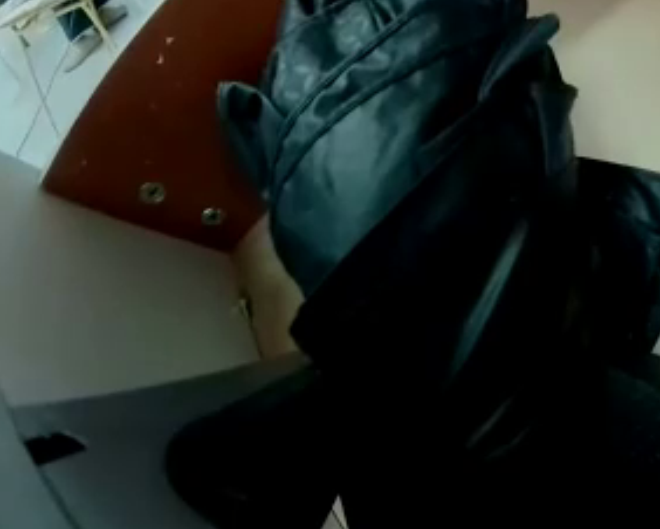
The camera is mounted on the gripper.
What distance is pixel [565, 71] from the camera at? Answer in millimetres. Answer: Somewhere near 106 millimetres.
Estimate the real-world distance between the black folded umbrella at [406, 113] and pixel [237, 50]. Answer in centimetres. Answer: They're about 8.3 centimetres apart.
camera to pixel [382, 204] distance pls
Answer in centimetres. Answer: About 6.9 centimetres.
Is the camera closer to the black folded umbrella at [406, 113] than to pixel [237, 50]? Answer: yes
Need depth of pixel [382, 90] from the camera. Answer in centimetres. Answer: Somewhere near 6.8 centimetres.
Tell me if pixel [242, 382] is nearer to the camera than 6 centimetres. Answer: no
